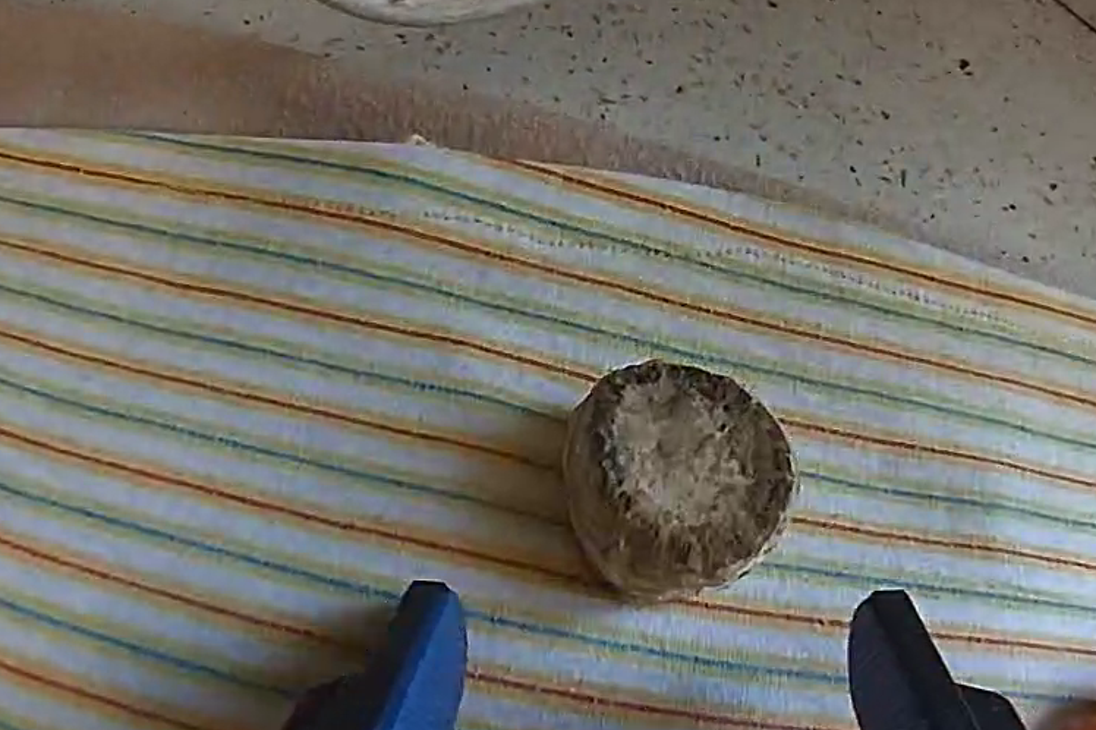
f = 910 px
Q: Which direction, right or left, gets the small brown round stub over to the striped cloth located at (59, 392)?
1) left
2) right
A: 1
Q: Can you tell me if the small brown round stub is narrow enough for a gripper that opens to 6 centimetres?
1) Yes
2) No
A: 1
